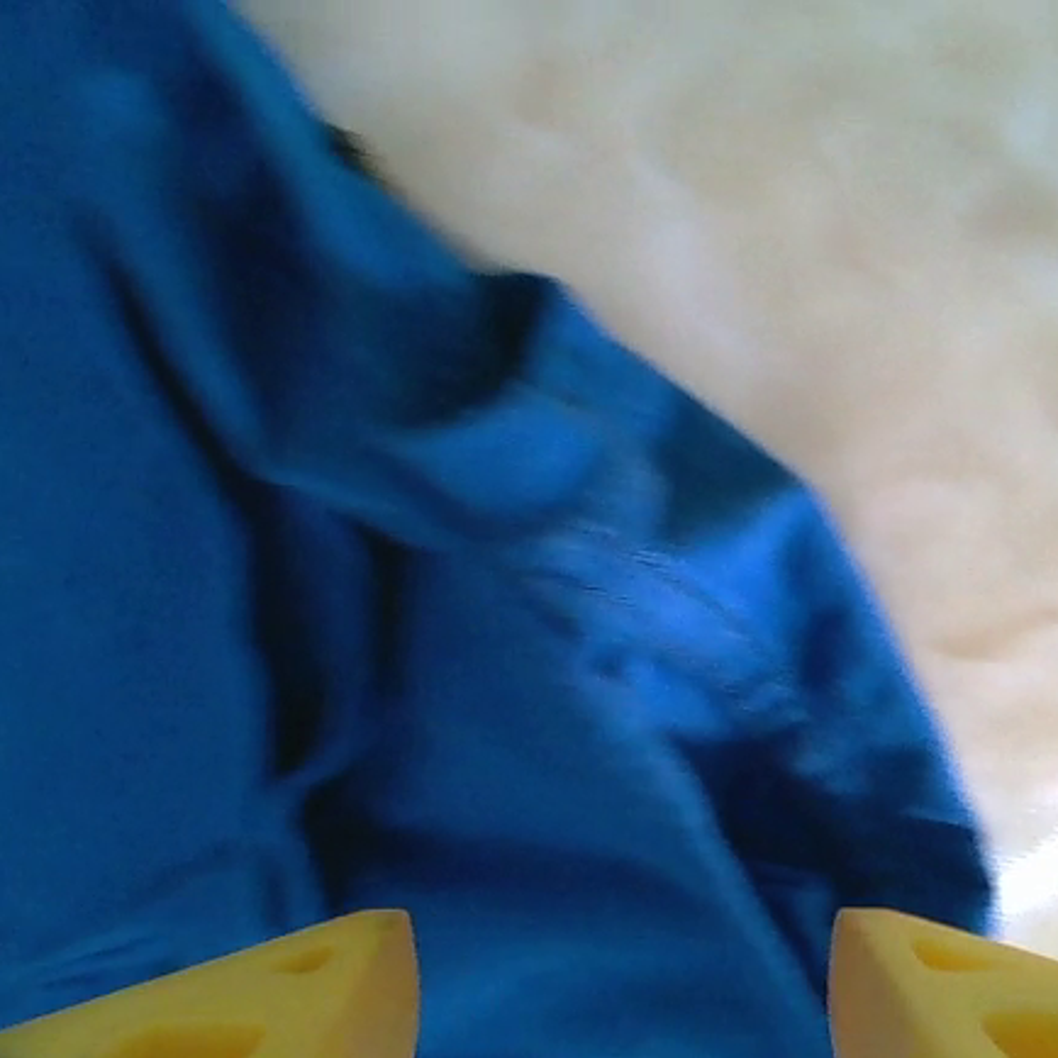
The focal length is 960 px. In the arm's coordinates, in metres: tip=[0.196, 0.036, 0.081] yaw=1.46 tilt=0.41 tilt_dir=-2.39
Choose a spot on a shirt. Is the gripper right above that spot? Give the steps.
Shirt: pixel (327, 610)
Where the gripper would land: (754, 730)
Error right in the picture ≈ -0.078 m
Error up in the picture ≈ 0.016 m
Picture right, in the arm's axes = (cos(yaw), sin(yaw)) = (cos(1.46), sin(1.46)) = (0.111, 0.994)
Picture up, in the arm's axes = (-sin(yaw), cos(yaw)) = (-0.994, 0.111)
Move = error right × picture right + error up × picture up = -0.078 × (0.111, 0.994) + 0.016 × (-0.994, 0.111) = (-0.025, -0.076) m
Target = tip + move = (0.196, 0.036) + (-0.025, -0.076) = (0.171, -0.040) m
Distance to move = √((-0.025)² + (-0.076)²) = 0.080 m
Lined up (within 0.02 m)? 0.080 ≥ 0.02, so no
